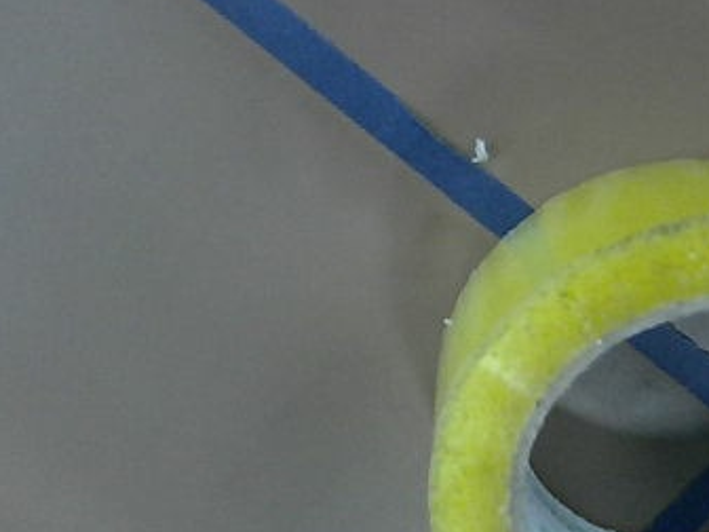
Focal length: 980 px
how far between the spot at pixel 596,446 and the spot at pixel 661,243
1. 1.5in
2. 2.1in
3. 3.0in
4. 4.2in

3

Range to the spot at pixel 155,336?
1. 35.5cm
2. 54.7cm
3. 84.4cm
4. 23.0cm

4

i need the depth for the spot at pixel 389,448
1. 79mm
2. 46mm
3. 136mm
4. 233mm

4

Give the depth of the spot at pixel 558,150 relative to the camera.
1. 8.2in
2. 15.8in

1

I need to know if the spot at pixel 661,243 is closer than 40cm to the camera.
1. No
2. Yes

2

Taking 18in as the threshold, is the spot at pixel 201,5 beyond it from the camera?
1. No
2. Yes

1

